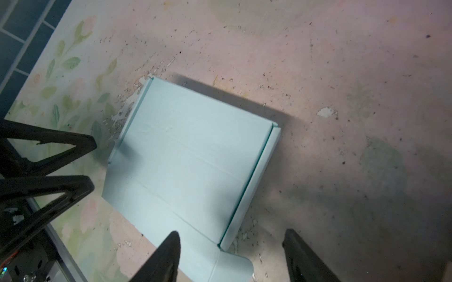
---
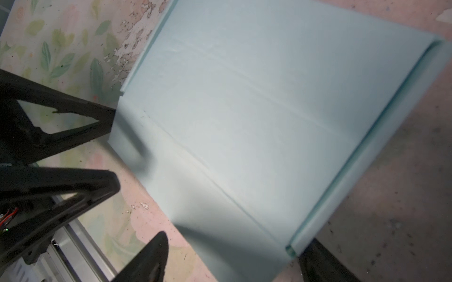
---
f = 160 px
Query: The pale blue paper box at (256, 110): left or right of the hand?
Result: right
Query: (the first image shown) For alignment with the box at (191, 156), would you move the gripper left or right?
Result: left
